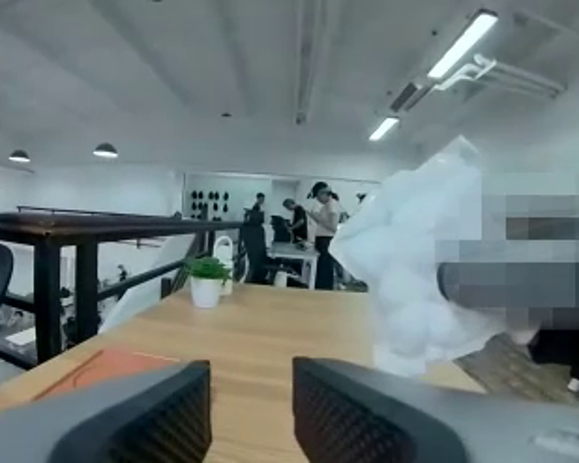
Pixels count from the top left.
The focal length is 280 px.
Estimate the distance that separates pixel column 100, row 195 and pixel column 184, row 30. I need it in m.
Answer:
3.8 meters
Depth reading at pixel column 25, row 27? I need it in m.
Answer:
2.3 meters
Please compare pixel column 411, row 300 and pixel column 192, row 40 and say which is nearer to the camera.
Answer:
pixel column 411, row 300
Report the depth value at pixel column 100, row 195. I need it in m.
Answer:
5.1 meters
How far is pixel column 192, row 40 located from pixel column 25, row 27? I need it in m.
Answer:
2.5 meters
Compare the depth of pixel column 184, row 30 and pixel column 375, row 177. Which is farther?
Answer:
pixel column 375, row 177
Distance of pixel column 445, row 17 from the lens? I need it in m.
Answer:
2.6 meters
